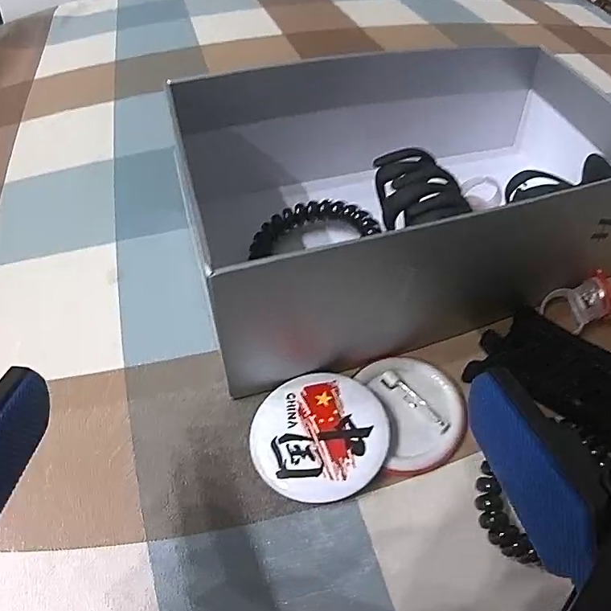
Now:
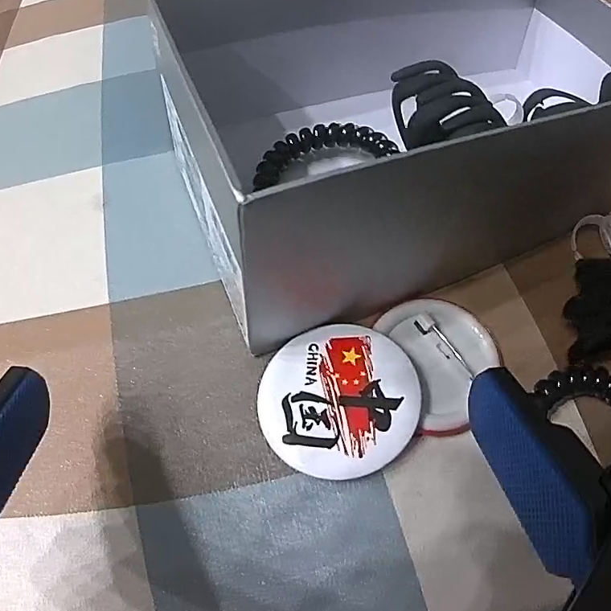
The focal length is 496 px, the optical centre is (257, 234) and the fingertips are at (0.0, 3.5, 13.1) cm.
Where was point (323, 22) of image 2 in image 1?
[321, 107]
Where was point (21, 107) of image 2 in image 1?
[39, 181]
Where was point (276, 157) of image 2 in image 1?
[272, 228]
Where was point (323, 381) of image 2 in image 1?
[303, 422]
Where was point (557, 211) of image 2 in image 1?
[532, 281]
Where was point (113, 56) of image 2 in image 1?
[123, 134]
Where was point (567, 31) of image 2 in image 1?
[558, 112]
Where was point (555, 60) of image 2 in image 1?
[546, 139]
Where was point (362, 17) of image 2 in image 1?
[360, 102]
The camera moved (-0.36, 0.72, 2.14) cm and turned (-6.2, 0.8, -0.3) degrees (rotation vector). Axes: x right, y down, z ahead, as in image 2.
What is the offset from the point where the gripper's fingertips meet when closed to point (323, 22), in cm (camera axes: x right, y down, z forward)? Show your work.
Match in image 1: (321, 107)
Lens distortion: too large to triangulate
Depth by eye ≈ 17.2 cm
Right of the camera ≈ 2.5 cm
Down from the camera ≈ -7.9 cm
Offset = (right, down, depth) - fingertips = (2.5, -7.9, 17.2) - (0.0, 3.5, 13.1) = (2.5, -11.4, 4.1) cm
Would the fingertips close on that exact spot? no
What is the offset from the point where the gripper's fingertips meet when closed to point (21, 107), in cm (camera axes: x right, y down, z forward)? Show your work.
Match in image 1: (39, 181)
Lens distortion: too large to triangulate
Depth by eye ≈ 21.3 cm
Right of the camera ≈ -11.3 cm
Down from the camera ≈ -6.1 cm
Offset = (right, down, depth) - fingertips = (-11.3, -6.1, 21.3) - (0.0, 3.5, 13.1) = (-11.3, -9.6, 8.2) cm
Would the fingertips close on that exact spot? no
